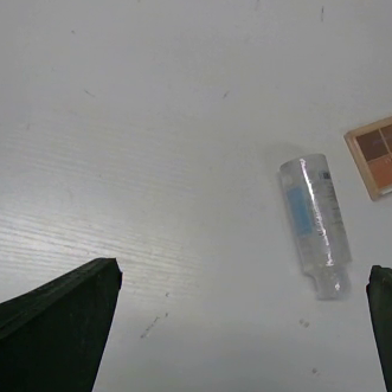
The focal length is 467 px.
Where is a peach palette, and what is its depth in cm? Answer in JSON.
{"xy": [390, 155], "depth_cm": 43.4}
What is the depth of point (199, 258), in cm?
38.7
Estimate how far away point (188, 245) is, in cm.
38.7
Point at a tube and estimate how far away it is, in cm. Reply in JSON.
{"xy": [318, 223], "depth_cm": 37.9}
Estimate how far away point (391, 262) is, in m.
0.421
